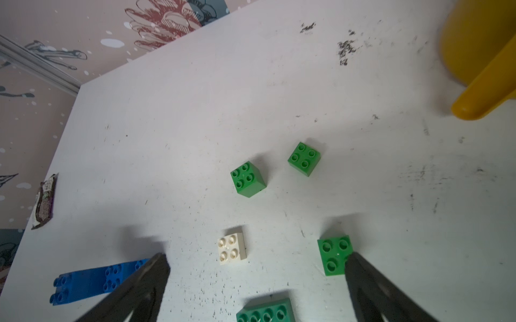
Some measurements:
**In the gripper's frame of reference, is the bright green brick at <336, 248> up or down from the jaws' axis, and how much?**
Down: 6.9 centimeters.

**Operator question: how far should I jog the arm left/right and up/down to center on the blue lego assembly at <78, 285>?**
Left: 22.5 centimeters; down: 14.6 centimeters.

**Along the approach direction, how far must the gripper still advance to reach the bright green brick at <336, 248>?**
6.3 centimeters.

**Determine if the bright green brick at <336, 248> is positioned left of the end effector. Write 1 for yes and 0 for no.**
0

